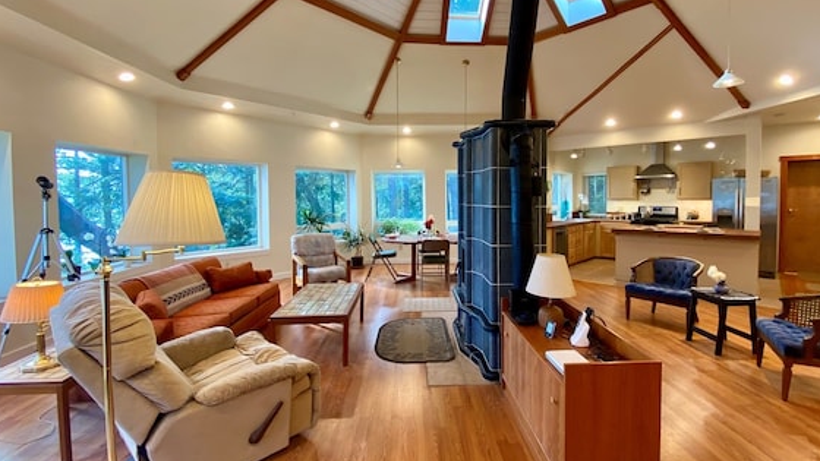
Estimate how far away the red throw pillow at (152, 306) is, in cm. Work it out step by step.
Edge pixels: (139, 292), (166, 318)
Physical size ≈ 30.0 cm
Size in pixels = √((166 − 139)² + (318 − 292)²) = 37 px
Focal length ≈ 390 px
Distance = focal length × physical size / size in pixels = 390 × 30.0 / 37 = 316.2 cm
